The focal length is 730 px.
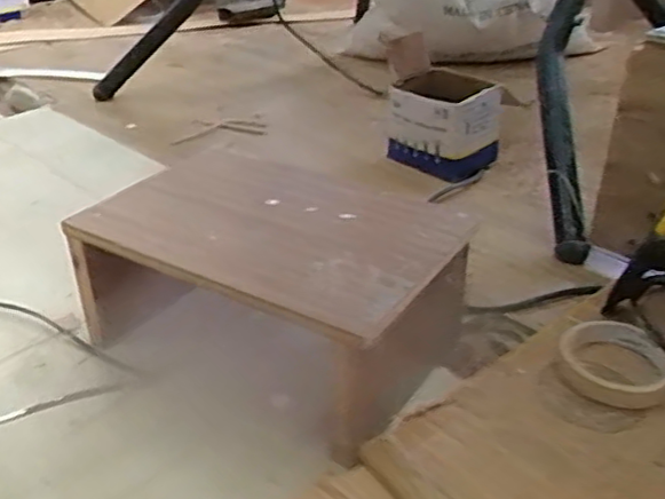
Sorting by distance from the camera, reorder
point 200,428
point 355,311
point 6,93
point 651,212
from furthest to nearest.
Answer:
point 6,93 → point 651,212 → point 200,428 → point 355,311

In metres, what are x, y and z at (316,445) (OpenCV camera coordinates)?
(-0.012, 0.146, 0.540)

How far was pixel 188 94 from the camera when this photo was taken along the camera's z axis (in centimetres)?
122.6

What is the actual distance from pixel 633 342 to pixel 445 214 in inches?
7.52

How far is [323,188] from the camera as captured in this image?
64.9cm

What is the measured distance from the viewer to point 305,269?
529 millimetres

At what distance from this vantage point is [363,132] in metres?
1.078

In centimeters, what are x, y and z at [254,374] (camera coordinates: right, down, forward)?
(-6.7, 10.8, 62.7)

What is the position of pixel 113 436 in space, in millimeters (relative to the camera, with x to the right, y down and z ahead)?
(-169, 145, 561)

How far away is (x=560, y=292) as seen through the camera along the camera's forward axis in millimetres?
710

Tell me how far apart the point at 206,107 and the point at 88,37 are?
1.753 feet

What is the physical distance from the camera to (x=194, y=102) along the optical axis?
118.3 centimetres

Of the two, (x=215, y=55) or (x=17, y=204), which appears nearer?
(x=17, y=204)

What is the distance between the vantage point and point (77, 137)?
1062 millimetres

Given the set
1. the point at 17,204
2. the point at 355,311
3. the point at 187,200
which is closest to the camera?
the point at 355,311

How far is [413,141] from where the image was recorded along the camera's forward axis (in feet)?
3.003

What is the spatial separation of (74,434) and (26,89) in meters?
0.882

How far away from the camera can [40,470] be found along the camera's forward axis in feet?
1.722

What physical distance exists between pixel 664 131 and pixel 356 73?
661 mm

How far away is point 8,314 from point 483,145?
574 mm

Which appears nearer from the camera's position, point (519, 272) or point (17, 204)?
point (519, 272)

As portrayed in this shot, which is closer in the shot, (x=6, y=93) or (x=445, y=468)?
(x=445, y=468)

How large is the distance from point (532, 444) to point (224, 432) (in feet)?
0.761
